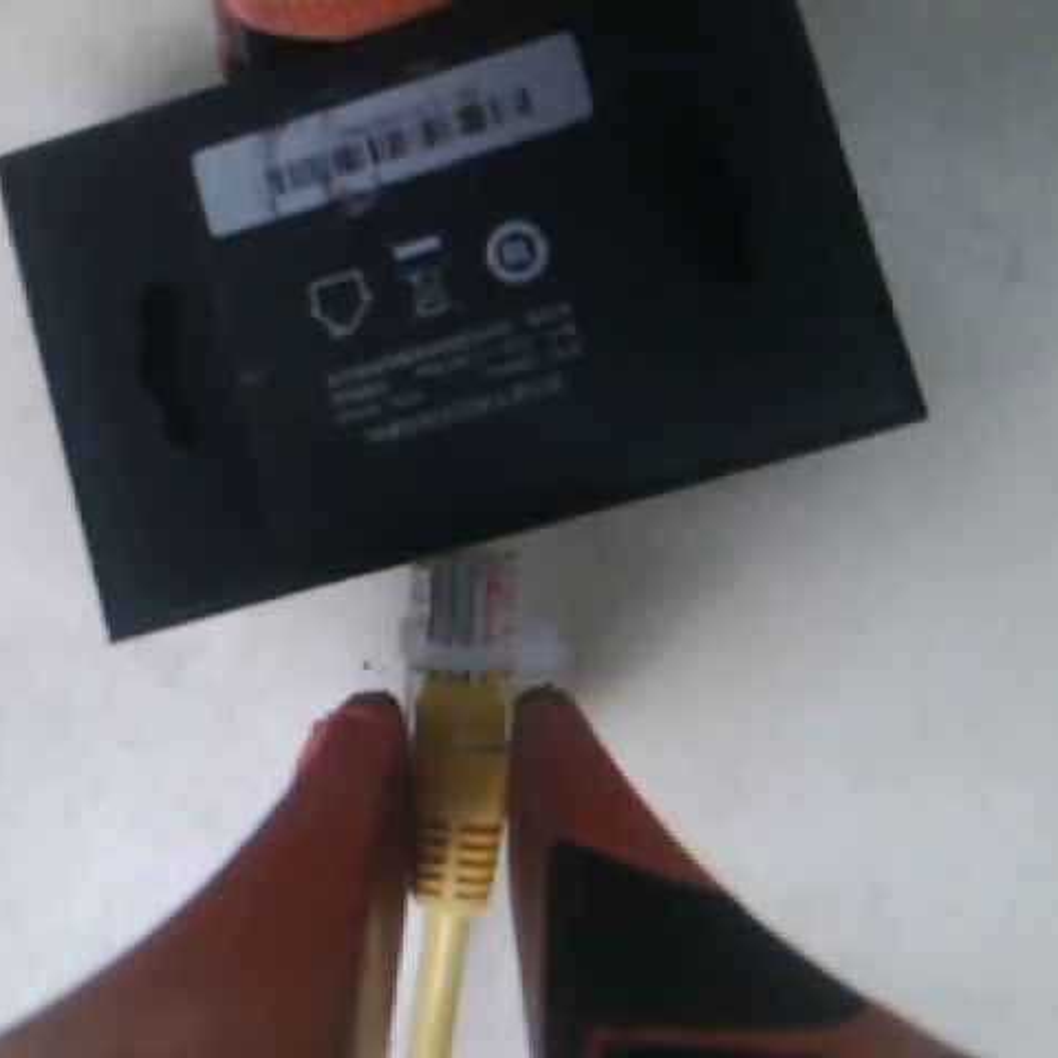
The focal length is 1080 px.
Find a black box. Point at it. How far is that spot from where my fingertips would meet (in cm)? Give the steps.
Where the fingertips would meet: pixel (463, 769), depth: about 12.0 cm
Black box: pixel (488, 270), depth: about 10.6 cm
Forward = object depth - fingertip depth = 10.6 - 12.0 = -1.4 cm
Right of the fingertips: about 0.2 cm
Down from the fingertips: about -5.2 cm
Total distance = sqrt(forward^2 + right^2 + down^2) = sqrt((-1.4)^2 + 0.2^2 + (-5.2)^2) = 5.4 cm
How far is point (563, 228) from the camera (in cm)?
10.5
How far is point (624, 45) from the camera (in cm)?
10.3
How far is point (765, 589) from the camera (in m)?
0.131
